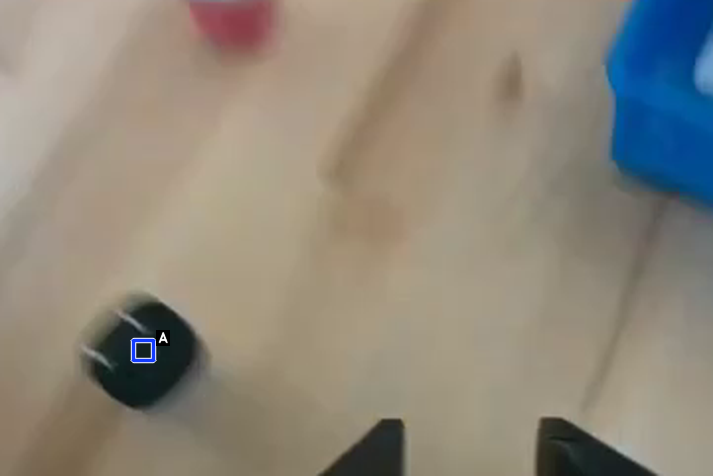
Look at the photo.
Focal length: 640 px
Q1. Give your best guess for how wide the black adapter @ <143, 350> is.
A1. 0.030 m.

